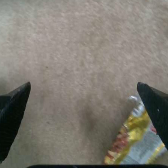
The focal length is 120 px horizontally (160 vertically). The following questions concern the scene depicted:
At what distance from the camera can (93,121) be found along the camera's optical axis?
22.1 centimetres

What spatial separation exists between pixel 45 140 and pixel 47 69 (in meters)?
0.110

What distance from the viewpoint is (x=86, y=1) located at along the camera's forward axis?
23.2 cm

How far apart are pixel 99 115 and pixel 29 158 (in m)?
0.162

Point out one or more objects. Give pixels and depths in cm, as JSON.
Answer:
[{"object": "yellow foil snack packet", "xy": [136, 139], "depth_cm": 17.6}, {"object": "tan carpet floor", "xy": [77, 44], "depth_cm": 23.4}]

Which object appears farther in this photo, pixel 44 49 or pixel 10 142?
pixel 44 49

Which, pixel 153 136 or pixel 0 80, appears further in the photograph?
pixel 0 80

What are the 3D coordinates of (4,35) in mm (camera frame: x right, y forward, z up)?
(-194, 281, 89)

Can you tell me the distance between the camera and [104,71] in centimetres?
22.0

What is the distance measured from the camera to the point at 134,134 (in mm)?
175

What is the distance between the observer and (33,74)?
256mm

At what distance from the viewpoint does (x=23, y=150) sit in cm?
25.0

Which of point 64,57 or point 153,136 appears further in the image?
point 64,57

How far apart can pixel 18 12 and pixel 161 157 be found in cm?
35.0

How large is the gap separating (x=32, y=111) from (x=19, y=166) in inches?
3.68

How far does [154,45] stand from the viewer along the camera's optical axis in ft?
0.662

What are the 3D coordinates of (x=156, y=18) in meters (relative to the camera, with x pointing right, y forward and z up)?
(0.114, 0.202, 0.077)

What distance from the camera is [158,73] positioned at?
199 millimetres
